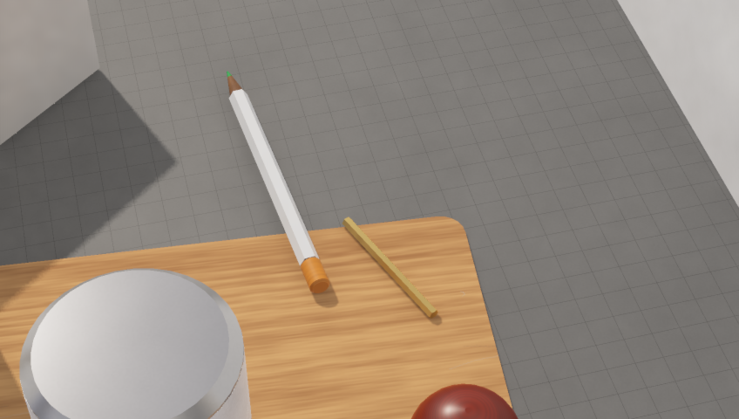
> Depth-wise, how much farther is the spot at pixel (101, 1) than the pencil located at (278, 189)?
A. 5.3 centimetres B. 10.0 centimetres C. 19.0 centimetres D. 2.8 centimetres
B. 10.0 centimetres
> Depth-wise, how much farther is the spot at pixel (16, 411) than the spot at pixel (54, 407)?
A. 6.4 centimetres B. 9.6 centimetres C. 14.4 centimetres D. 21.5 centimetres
C. 14.4 centimetres
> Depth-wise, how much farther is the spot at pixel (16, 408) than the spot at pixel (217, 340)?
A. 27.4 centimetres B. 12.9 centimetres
B. 12.9 centimetres
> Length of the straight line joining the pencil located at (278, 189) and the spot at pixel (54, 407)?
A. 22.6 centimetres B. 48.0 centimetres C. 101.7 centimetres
A. 22.6 centimetres
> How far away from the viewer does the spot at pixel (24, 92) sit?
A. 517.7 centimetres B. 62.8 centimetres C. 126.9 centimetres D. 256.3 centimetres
B. 62.8 centimetres
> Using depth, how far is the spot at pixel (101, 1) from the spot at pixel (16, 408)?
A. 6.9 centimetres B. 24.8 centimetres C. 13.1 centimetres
B. 24.8 centimetres
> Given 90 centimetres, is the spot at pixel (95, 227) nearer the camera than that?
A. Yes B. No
A. Yes
